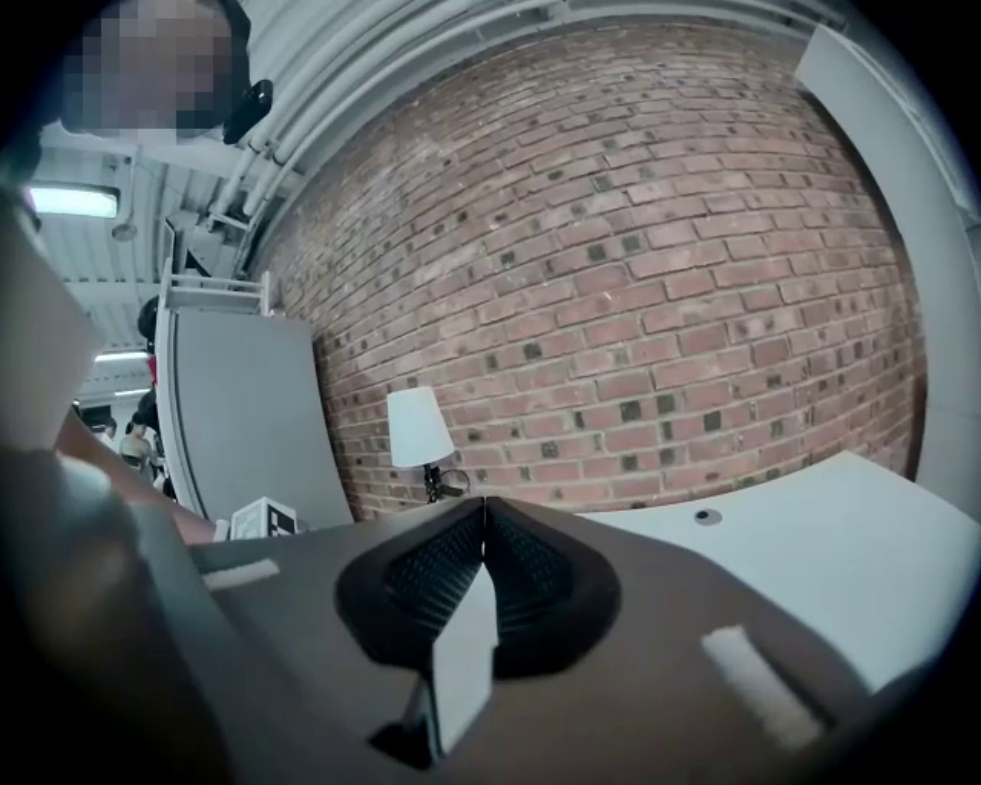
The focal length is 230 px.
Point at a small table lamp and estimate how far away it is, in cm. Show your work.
Position in the image: (420, 440)
Edge pixels: (392, 451), (449, 440)
Apparent size = sqrt((449 - 392)^2 + (451 - 440)^2) = 58 px
True size ≈ 13.9 cm
Distance = focal length * true size / apparent size = 230 * 13.9 / 58 = 55.1 cm
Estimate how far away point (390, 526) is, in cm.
7.2
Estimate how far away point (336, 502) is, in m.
0.748
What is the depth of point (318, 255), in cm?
84.8
